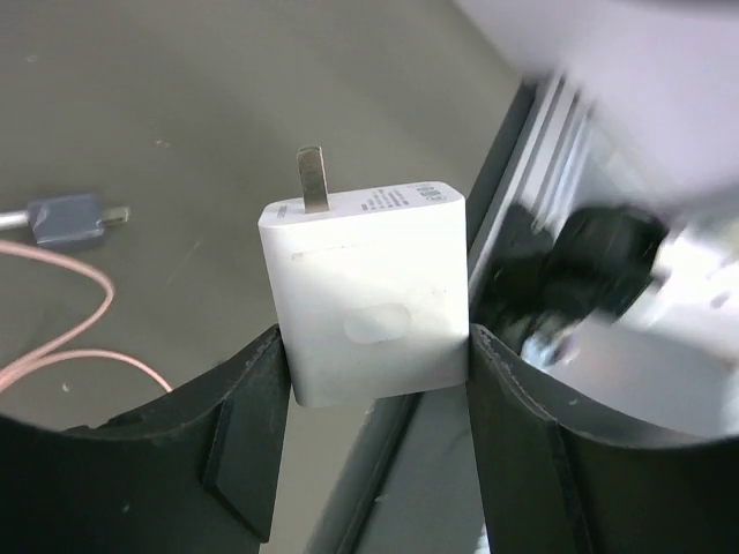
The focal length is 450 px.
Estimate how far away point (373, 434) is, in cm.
36.0
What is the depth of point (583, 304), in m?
0.343
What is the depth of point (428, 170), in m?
0.430
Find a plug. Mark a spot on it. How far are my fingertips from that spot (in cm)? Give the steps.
Where the fingertips would meet: pixel (378, 335), depth ≈ 14.9 cm
Plug: pixel (370, 277), depth ≈ 11.6 cm
Forward = object depth - fingertip depth = 11.6 - 14.9 = -3.3 cm
Right of the fingertips ≈ -0.2 cm
Down from the fingertips ≈ -1.9 cm
Total distance = √(forward² + right² + down²) = √((-3.3)² + (-0.2)² + (-1.9)²) = 3.8 cm
